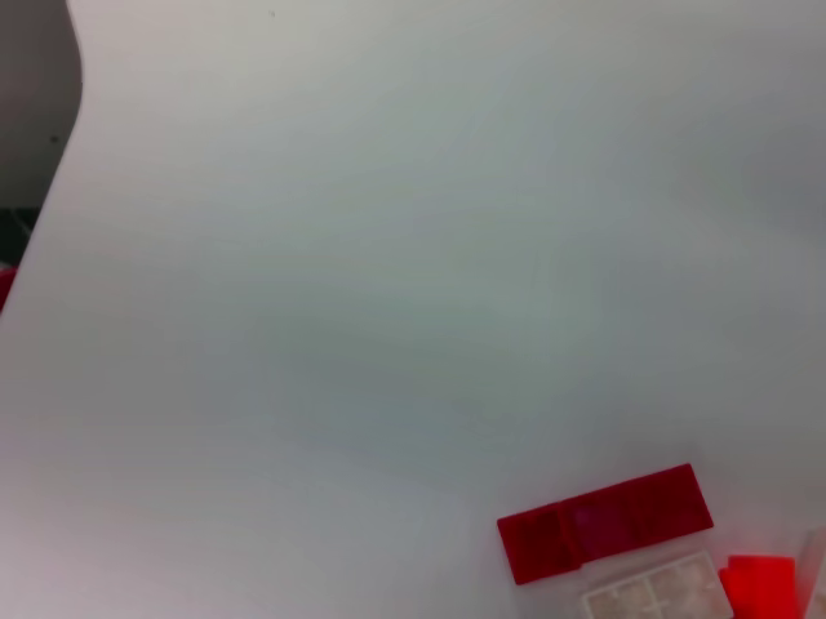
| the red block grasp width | 1.5 centimeters |
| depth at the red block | 18.9 centimeters |
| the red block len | 5.0 centimeters |
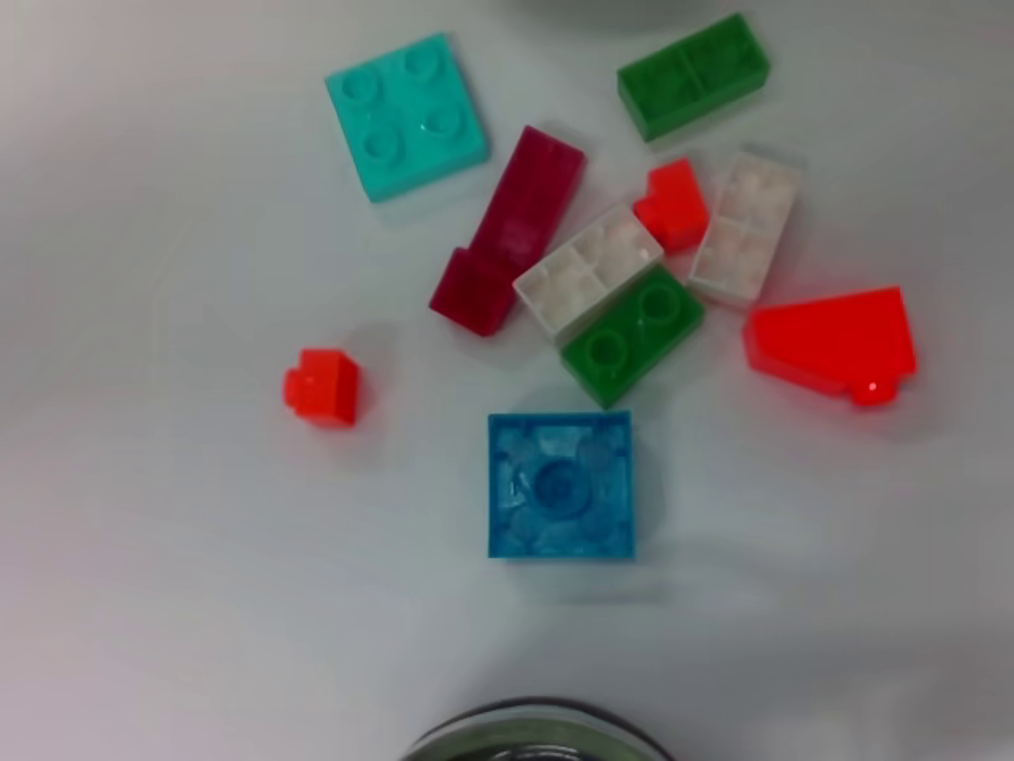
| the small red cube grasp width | 1.9 centimeters |
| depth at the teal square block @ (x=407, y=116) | 23.1 centimeters |
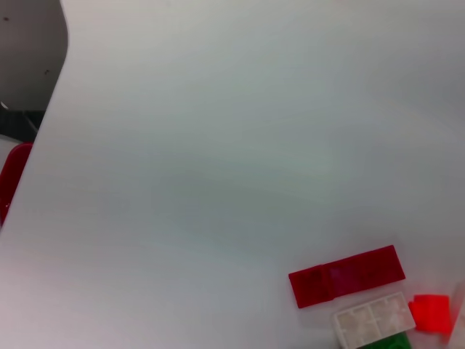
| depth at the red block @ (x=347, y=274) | 19.9 centimeters |
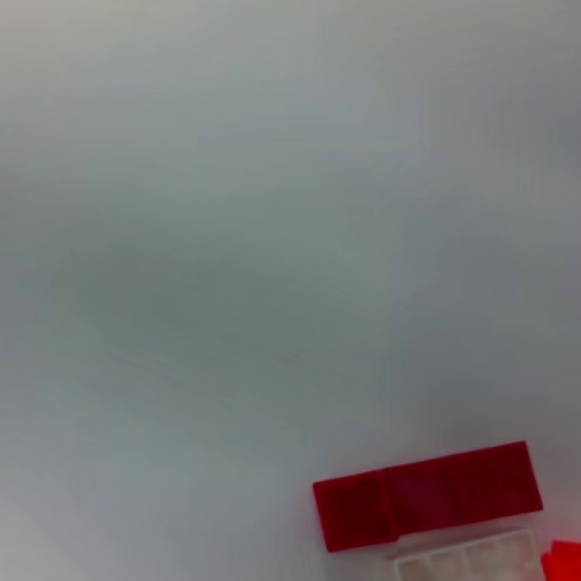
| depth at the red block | 18.8 centimeters |
